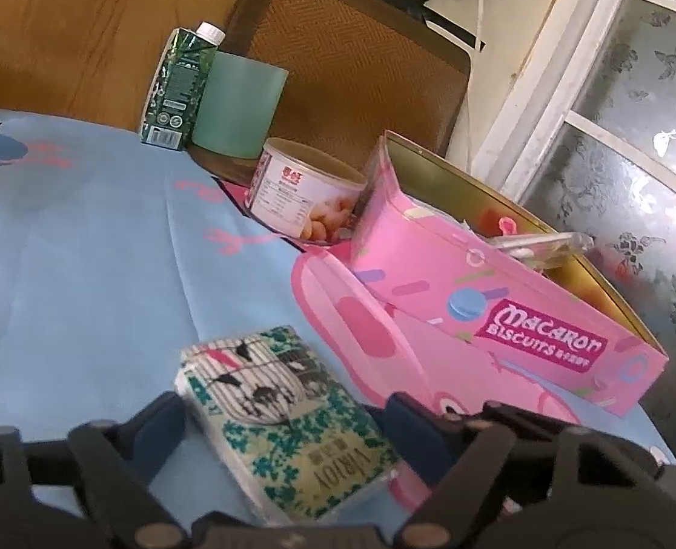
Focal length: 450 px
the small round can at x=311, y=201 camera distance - 0.31 m
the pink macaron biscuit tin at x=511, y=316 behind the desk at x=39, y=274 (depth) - 0.13 m
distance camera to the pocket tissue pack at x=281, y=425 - 0.14 m
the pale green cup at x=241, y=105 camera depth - 0.41 m
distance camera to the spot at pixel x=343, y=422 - 0.15 m
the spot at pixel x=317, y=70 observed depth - 0.49 m
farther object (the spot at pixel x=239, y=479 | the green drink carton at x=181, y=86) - the green drink carton at x=181, y=86
